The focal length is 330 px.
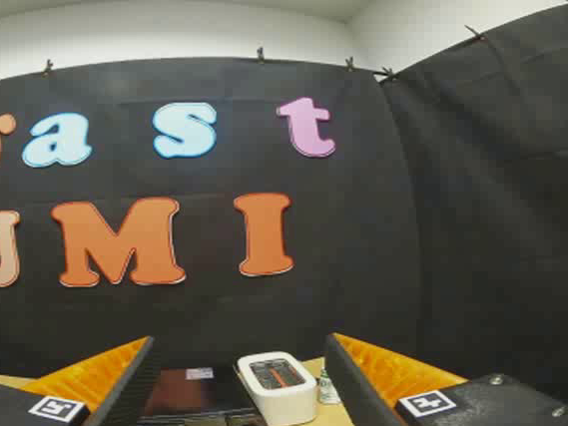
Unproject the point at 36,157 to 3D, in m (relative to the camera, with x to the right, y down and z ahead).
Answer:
(-0.745, -0.212, 0.776)

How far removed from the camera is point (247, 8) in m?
1.980

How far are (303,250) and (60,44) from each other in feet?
6.557

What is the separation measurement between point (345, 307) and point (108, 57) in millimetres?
1955

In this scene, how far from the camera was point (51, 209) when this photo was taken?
777 mm

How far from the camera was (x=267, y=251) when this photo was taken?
96.1 cm

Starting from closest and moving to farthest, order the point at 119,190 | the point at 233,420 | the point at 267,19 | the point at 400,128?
the point at 233,420 → the point at 119,190 → the point at 400,128 → the point at 267,19

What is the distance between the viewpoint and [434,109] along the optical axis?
1.054m

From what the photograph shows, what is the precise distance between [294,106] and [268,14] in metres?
1.630

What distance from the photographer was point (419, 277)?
1.085 m

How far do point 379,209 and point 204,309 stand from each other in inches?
26.82

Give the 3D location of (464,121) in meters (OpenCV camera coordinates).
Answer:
(0.625, -0.361, 0.953)

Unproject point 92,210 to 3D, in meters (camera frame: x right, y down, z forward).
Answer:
(-0.541, -0.016, 0.815)

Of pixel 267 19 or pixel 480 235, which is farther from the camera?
pixel 267 19

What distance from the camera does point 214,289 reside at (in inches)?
35.26

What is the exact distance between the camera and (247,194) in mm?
965

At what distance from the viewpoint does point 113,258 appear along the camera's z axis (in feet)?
2.681

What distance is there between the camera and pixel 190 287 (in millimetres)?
875

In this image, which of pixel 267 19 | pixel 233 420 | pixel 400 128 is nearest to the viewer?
pixel 233 420

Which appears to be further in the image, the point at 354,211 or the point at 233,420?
the point at 354,211

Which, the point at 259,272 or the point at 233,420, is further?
the point at 259,272

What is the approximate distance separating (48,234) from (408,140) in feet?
4.196

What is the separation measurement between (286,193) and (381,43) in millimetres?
1807
